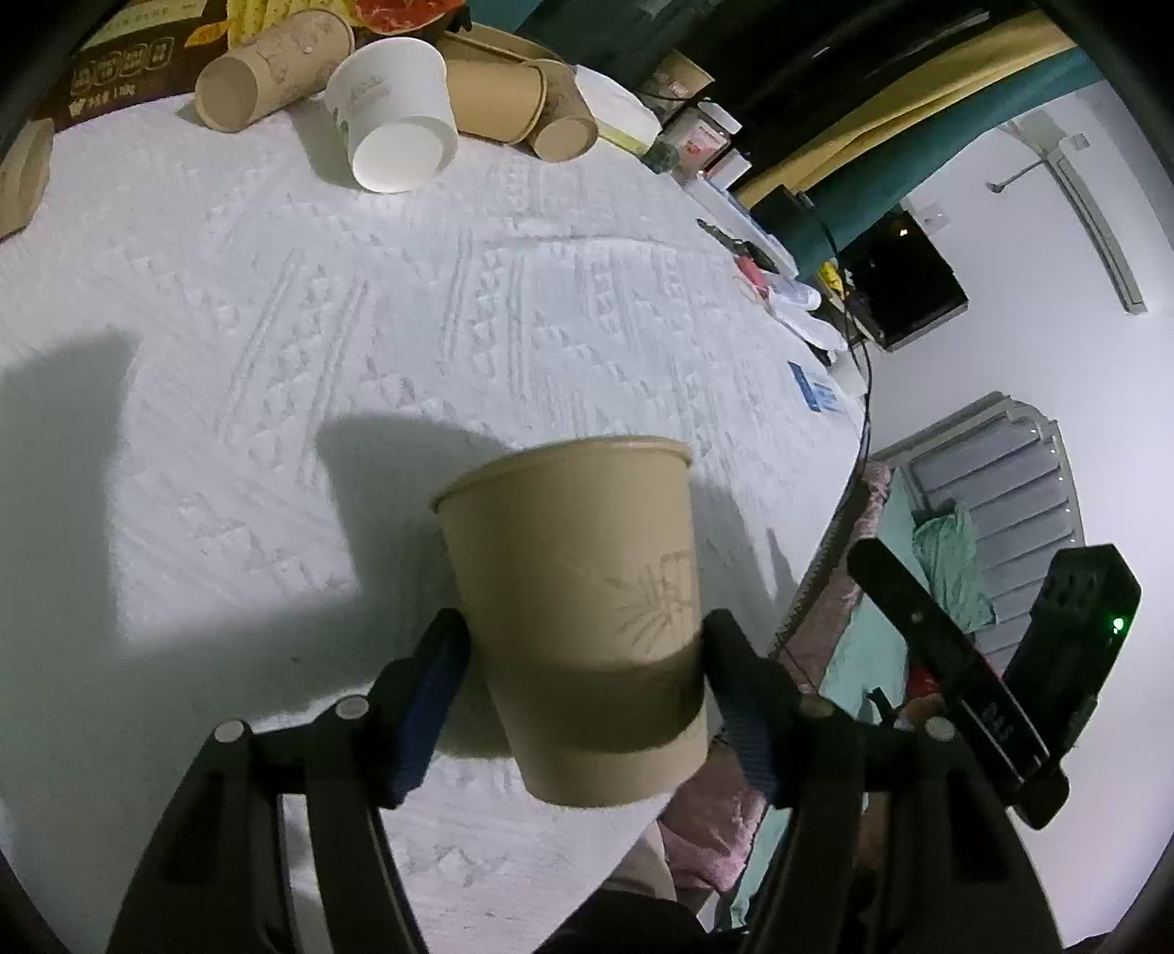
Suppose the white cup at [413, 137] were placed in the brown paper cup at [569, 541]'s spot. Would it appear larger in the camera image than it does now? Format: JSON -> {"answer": "yes"}
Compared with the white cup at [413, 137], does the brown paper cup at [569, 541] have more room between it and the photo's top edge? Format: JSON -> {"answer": "yes"}
